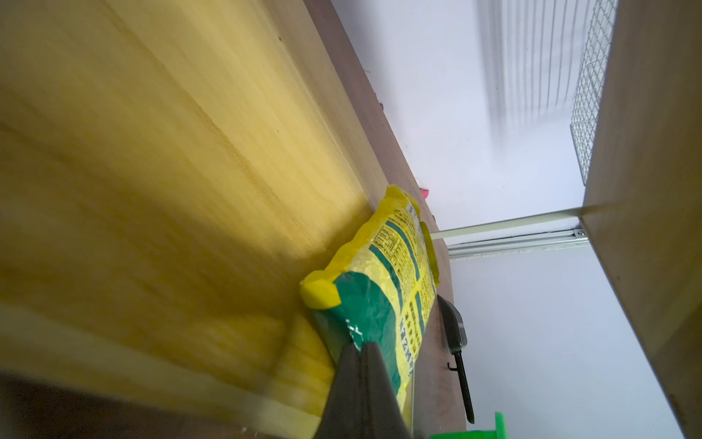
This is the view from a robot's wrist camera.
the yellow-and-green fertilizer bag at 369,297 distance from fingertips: 2.8 centimeters
